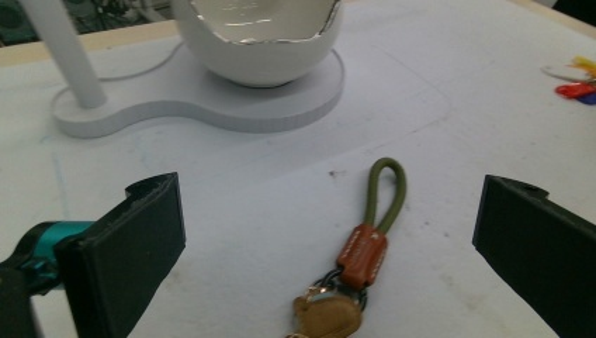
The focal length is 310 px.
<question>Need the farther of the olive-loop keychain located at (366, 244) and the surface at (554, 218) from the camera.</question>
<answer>olive-loop keychain located at (366, 244)</answer>
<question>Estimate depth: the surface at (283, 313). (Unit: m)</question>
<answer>0.167</answer>
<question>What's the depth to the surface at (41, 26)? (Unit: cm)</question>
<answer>19.0</answer>
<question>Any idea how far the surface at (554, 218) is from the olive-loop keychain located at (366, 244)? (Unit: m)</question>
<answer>0.120</answer>
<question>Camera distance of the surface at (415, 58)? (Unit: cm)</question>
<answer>35.5</answer>
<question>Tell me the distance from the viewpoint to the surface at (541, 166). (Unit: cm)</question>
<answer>25.8</answer>
